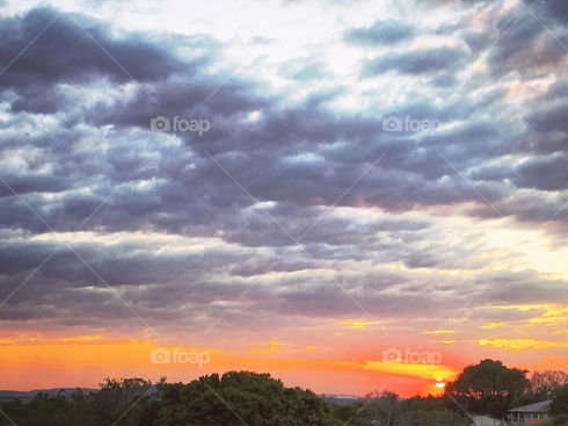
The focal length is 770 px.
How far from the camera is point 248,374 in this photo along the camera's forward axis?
5558 centimetres

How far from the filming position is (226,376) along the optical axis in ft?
181

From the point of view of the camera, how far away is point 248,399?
5182 cm

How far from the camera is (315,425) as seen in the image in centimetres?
5263

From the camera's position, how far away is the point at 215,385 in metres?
54.0

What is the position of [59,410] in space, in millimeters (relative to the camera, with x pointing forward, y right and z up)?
(66438, -18087, -16223)

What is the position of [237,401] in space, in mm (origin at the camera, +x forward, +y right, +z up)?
(51835, -2942, -12461)

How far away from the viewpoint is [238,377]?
54764mm

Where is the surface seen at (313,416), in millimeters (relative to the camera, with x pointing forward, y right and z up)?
(52795, 2137, -13897)

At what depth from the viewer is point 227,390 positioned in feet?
173

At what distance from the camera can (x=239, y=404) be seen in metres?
51.7

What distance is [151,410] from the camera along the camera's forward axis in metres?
59.8
